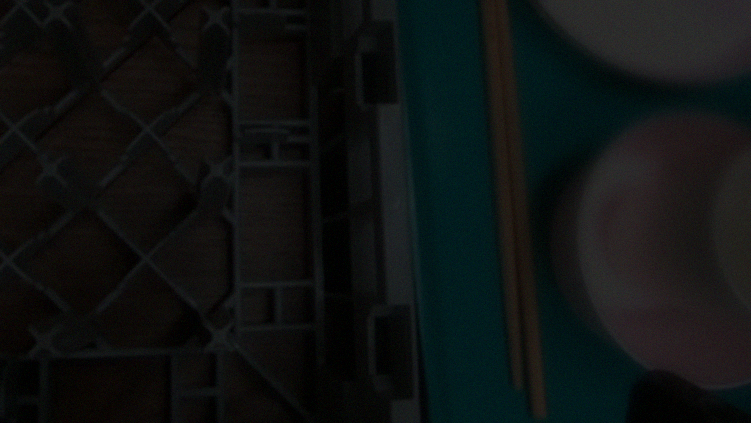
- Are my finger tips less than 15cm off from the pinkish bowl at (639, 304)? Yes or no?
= no
